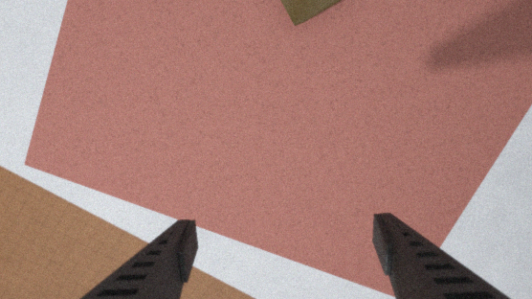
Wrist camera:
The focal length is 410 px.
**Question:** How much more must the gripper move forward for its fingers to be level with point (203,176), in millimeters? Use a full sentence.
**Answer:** Measured along the approach axis, the fingertips are short of point (203,176) by 143 mm.

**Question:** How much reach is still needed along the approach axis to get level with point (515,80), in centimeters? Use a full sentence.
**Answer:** For the fingertips to be even with point (515,80), the arm must advance 14 cm.

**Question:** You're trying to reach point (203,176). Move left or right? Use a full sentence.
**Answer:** With respect to the fingers, point (203,176) is located on the left.

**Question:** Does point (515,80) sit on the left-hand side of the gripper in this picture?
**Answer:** no

